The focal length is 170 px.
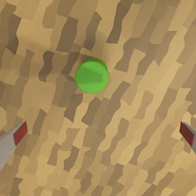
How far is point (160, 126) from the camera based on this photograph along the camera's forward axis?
26.6cm

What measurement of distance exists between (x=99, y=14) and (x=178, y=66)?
0.128 m

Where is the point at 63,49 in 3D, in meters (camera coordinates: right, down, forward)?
(-0.048, -0.067, 0.239)

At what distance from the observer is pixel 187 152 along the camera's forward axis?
27.7 centimetres

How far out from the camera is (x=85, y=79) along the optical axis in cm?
19.8

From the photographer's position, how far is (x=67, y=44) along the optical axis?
0.775ft

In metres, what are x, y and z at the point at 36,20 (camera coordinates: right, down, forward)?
(-0.081, -0.103, 0.229)

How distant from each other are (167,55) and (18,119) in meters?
0.242

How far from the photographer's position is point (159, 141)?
0.273 meters

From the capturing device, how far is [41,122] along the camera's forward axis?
0.894 feet

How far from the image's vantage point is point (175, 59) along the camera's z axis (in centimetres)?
23.6

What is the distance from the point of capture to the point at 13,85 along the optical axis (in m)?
0.257

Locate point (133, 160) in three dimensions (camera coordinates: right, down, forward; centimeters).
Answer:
(6.0, 10.4, 28.6)

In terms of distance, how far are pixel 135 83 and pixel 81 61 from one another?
0.084 meters

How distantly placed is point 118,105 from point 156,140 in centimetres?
8.6

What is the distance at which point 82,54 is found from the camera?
0.786 ft
